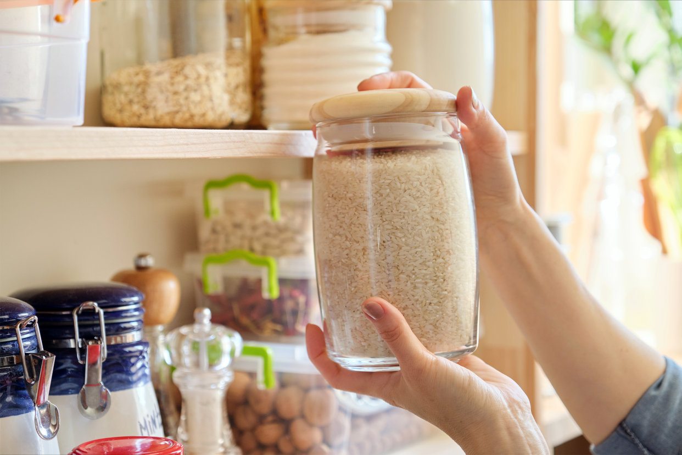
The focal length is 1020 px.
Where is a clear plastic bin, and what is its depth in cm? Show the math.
Position in the image: (256, 294)
Opposite edges: (185, 269), (319, 308)
Size in pixels = √((319 − 185)² + (308 − 269)²) = 140 px
Actual size ≈ 13.8 cm
Depth = focal length × actual size / size in pixels = 1020 × 13.8 / 140 = 100.5 cm
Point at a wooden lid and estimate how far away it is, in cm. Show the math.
Position in the image: (384, 104)
Opposite edges: (310, 109), (456, 98)
Size in pixels = √((456 − 310)² + (109 − 98)²) = 146 px
Actual size ≈ 10.7 cm
Depth = focal length × actual size / size in pixels = 1020 × 10.7 / 146 = 74.8 cm
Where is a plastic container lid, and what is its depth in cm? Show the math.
Position in the image: (253, 271)
Opposite edges: (183, 266), (313, 268)
Size in pixels = √((313 − 183)² + (268 − 266)²) = 130 px
Actual size ≈ 12.8 cm
Depth = focal length × actual size / size in pixels = 1020 × 12.8 / 130 = 100.4 cm
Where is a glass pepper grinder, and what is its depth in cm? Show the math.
Position in the image: (155, 333)
Opposite edges: (146, 253), (172, 438)
Size in pixels = √((172 − 146)² + (438 − 253)²) = 187 px
Actual size ≈ 17.1 cm
Depth = focal length × actual size / size in pixels = 1020 × 17.1 / 187 = 93.3 cm
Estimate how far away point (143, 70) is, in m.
0.821
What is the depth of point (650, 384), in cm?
96.9
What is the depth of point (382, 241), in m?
0.741
